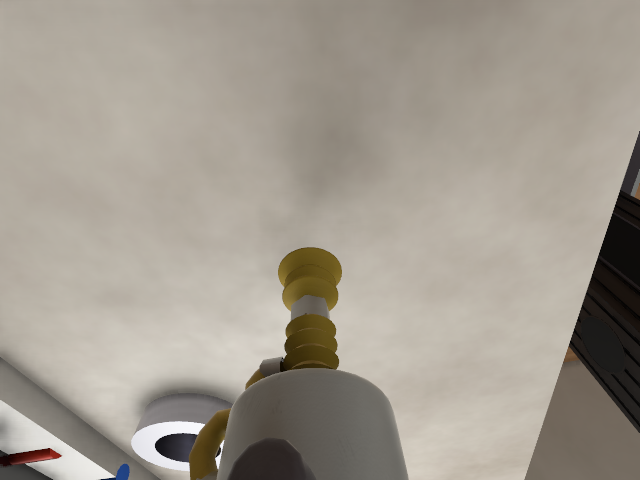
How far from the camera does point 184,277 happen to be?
17.0cm

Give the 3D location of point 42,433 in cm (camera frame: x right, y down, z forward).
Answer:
(-19.4, 13.5, 22.2)

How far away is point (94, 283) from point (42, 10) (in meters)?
0.123

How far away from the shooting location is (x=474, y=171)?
5.56 inches

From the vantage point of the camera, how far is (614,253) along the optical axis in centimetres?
70.0

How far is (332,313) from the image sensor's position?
0.189 m

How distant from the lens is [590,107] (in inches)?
5.01

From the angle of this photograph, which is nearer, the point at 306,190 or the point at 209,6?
the point at 209,6

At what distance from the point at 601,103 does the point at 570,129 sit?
0.013 meters

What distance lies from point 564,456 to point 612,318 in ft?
4.402

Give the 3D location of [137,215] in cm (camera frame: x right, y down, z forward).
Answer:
(-8.5, -1.1, 14.8)

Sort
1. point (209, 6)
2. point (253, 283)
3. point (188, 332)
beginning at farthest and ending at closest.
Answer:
point (188, 332) > point (253, 283) > point (209, 6)

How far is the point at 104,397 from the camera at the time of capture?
231mm

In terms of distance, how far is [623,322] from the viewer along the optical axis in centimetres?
58.0

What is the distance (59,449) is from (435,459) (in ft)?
1.045

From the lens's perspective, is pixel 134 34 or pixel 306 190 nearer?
pixel 134 34

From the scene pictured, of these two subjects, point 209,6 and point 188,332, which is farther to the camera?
point 188,332

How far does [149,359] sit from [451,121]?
222 mm

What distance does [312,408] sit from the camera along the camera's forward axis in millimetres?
61

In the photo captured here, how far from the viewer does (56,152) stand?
0.429 ft

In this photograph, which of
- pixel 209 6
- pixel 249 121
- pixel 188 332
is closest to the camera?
pixel 209 6

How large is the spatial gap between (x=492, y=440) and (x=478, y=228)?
24.1cm

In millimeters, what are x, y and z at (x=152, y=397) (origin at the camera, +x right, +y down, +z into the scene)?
(-123, 115, 233)
